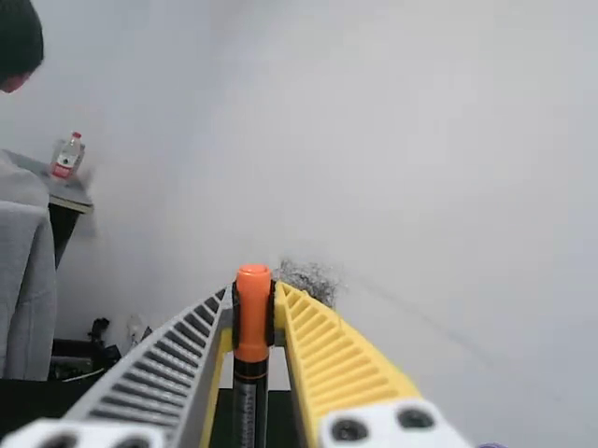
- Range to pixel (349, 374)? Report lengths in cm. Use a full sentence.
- From the viewpoint of this photo, pixel (349, 374) is 9.2 cm away.
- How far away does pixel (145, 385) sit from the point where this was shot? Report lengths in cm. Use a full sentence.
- Pixel (145, 385) is at a depth of 8.7 cm.
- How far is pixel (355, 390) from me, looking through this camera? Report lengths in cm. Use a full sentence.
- Seen from the camera, pixel (355, 390) lies at a depth of 8.8 cm.
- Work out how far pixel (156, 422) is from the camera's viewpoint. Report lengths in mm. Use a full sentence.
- Pixel (156, 422) has a depth from the camera of 77 mm.
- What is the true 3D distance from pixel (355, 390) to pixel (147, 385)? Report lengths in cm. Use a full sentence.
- As the crow flies, pixel (355, 390) to pixel (147, 385) is 4.3 cm.
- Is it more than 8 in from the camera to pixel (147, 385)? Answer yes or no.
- No
